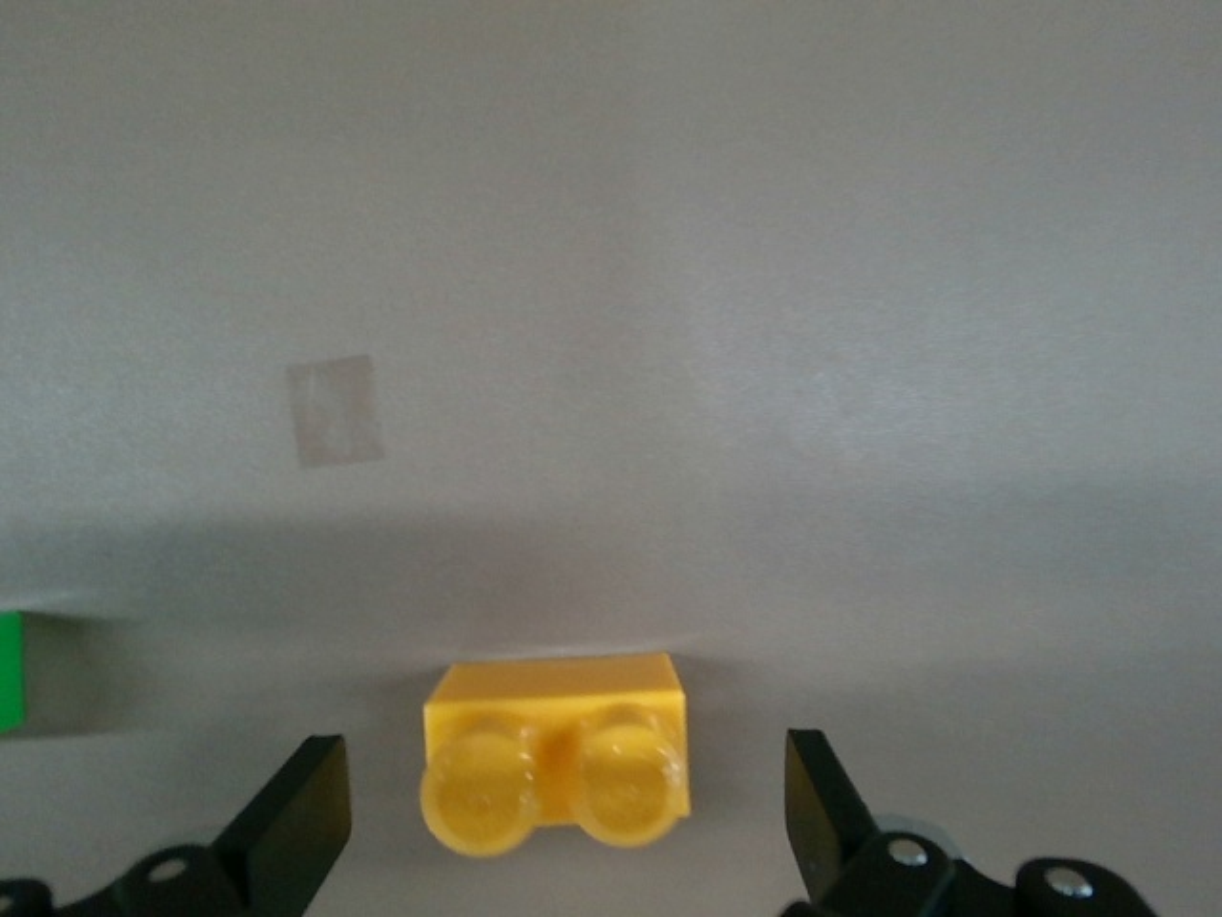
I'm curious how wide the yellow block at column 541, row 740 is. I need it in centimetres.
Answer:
approx. 5.9 centimetres
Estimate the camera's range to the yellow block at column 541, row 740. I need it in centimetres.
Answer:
approx. 17.5 centimetres
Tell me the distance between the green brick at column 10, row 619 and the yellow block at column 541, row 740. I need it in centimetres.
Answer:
approx. 14.8 centimetres
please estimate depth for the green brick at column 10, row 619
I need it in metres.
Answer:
approx. 0.197 metres
